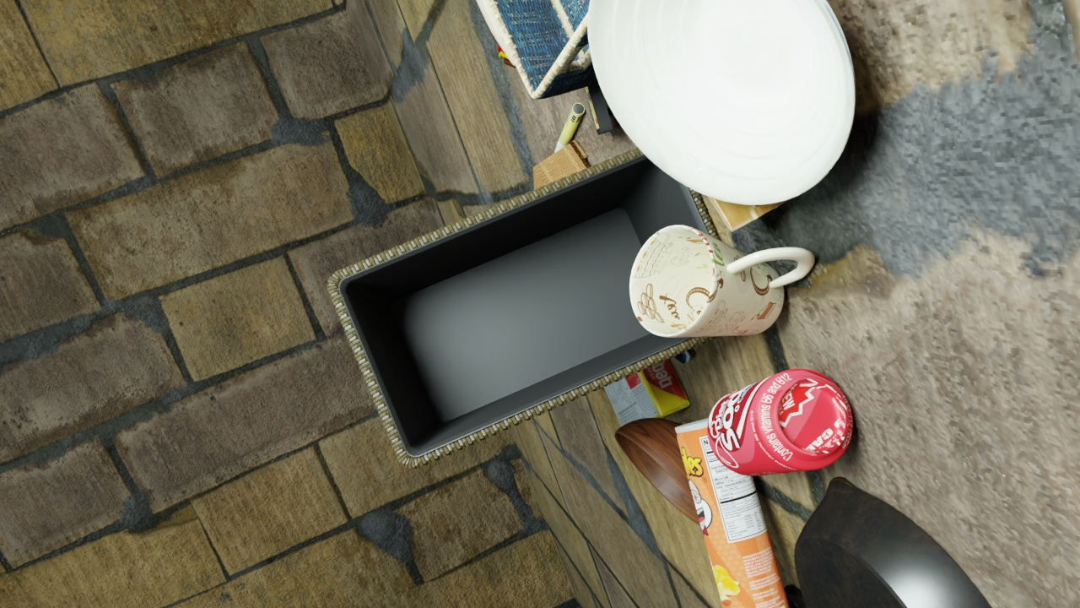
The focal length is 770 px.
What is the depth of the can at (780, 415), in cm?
62.3
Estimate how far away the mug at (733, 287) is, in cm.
56.7
